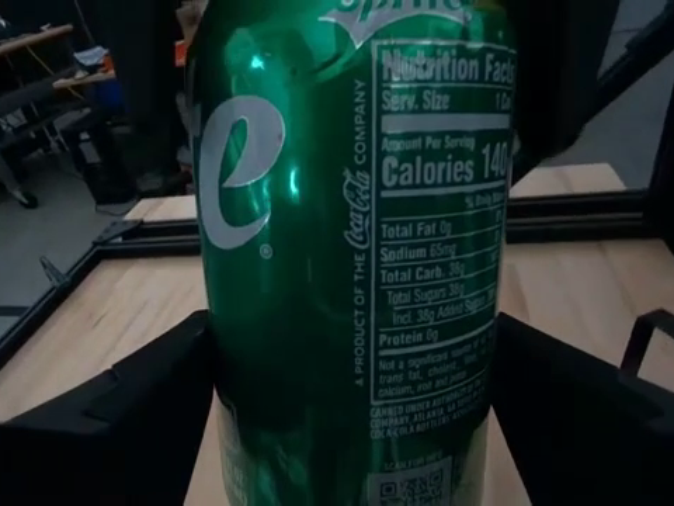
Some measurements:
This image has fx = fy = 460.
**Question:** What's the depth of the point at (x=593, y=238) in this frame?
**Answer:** Looks like 52.7 cm.

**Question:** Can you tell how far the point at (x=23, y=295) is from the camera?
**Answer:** Maybe 220.2 cm.

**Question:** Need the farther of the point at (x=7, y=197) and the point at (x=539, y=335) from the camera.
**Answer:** The point at (x=7, y=197) is more distant.

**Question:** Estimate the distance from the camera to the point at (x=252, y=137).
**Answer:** 7.4 cm from the camera.

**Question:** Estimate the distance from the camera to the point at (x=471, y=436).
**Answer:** Approximately 9.1 cm.

